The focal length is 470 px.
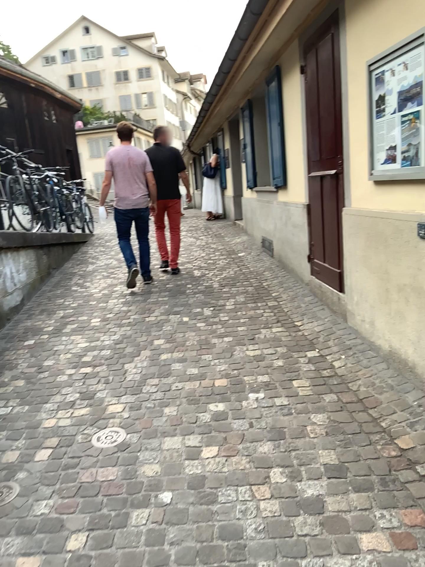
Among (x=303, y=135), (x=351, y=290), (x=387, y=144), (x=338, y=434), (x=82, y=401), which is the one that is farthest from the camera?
(x=303, y=135)

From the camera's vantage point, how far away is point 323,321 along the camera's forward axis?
3.97 meters

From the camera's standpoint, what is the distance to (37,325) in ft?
14.7

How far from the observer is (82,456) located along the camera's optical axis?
2441mm

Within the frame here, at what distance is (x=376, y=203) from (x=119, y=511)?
89.5 inches

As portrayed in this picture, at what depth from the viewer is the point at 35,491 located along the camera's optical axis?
2.20m

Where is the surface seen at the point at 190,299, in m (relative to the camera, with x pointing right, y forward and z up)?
(-0.24, 4.93, -0.18)

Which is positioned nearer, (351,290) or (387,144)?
(387,144)

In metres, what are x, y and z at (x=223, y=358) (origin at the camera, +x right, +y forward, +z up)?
(0.08, 3.47, -0.57)

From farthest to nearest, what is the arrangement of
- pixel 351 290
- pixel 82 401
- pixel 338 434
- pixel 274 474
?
pixel 351 290 → pixel 82 401 → pixel 338 434 → pixel 274 474

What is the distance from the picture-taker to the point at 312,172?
4152 millimetres

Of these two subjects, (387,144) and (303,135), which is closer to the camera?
(387,144)

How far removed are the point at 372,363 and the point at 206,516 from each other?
5.39 ft

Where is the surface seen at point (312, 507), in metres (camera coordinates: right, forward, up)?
(0.41, 1.98, -0.94)

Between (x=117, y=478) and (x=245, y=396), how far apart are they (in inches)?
37.8

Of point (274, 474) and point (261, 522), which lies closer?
point (261, 522)

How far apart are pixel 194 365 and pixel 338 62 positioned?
2411 mm

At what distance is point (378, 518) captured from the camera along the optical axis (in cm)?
190

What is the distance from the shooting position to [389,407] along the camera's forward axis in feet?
8.60

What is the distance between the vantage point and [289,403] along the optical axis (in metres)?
2.79

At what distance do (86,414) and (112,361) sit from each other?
745 mm

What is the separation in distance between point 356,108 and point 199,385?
2123 mm

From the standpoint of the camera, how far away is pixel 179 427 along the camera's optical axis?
2.63m
